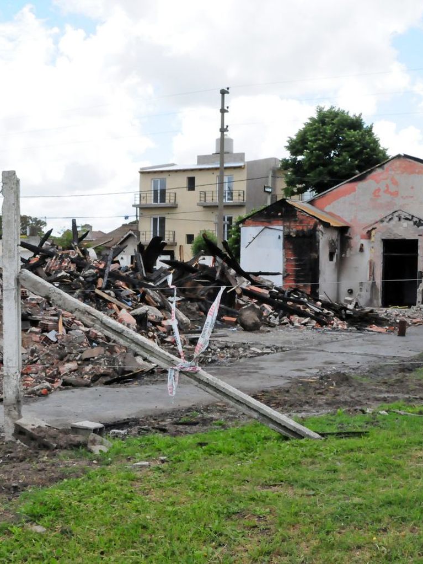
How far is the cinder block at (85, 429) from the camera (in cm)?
631.6
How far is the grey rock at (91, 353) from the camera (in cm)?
1117.2
